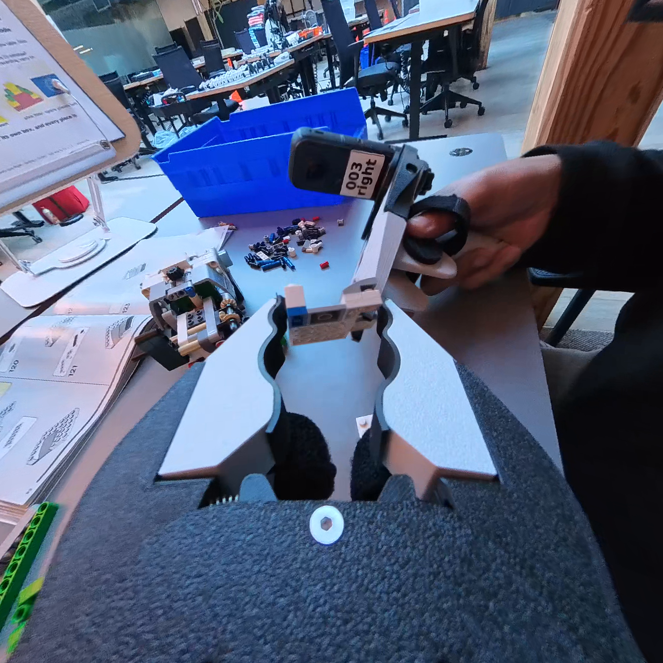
**Question:** I want to know how far point 477,180 is from the camera. Report lengths in cm.
**Answer:** 19.5 cm

**Question:** Please report how much more distance separates the camera from point 543,336 than from point 630,403. Report lengths in cm.
**Answer:** 79.9 cm

**Question:** Depth of point 1,646 from the viewer? Report lengths in cm.
**Answer:** 15.2 cm

**Question:** Tell me which of point 347,425 and point 272,190 is more distant from the lens.
**Answer:** Point 272,190

